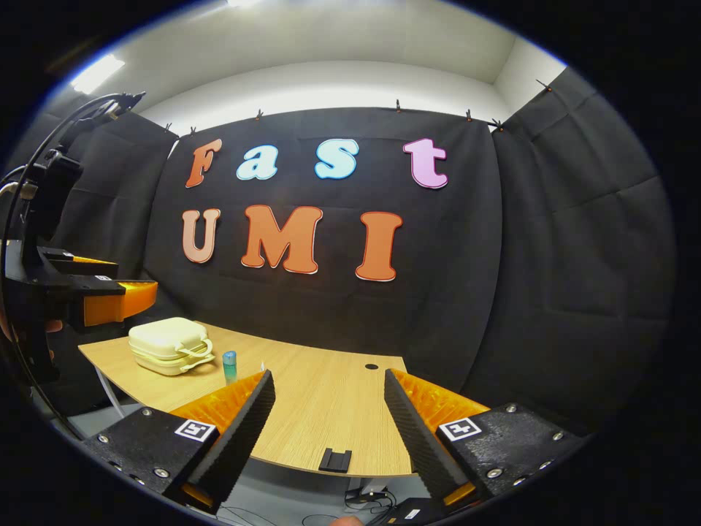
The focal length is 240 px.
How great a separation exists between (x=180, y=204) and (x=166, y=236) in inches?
8.75

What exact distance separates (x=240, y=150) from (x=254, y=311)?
94.5 centimetres

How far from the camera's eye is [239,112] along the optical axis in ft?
3.440

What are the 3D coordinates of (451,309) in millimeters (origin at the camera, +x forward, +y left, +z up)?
(835, -398, -200)

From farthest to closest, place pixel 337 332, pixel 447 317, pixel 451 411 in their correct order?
pixel 337 332 → pixel 447 317 → pixel 451 411

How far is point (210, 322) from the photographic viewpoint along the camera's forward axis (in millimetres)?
1023

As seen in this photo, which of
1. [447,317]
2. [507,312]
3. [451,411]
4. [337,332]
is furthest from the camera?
[337,332]

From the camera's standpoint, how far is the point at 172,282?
100.8cm

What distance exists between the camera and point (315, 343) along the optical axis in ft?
3.190

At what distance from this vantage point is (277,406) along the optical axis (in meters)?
0.484

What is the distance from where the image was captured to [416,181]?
84.9cm

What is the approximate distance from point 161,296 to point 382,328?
48.69 inches

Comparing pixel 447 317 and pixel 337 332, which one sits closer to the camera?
pixel 447 317

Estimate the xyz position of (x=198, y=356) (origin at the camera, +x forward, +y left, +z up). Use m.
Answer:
(0.528, 0.442, -0.312)

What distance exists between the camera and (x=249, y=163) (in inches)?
38.63

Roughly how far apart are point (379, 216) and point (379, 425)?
2.576 feet

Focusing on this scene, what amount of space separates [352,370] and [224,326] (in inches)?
27.29

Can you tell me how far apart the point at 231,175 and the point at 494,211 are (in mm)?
1209

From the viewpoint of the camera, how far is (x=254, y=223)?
94.7 centimetres

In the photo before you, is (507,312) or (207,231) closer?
(507,312)

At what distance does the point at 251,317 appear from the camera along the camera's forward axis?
0.989 metres

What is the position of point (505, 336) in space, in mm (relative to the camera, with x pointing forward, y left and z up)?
(679, -579, -294)
